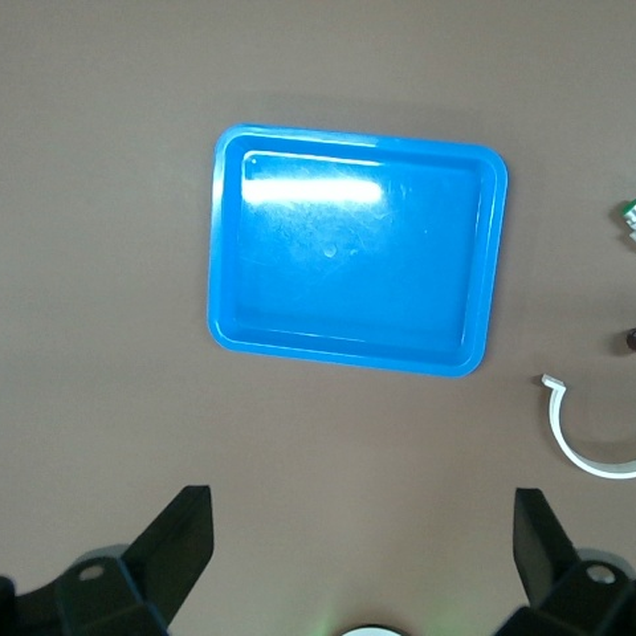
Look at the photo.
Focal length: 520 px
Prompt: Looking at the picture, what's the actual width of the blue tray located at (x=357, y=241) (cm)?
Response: Approx. 33.1 cm.

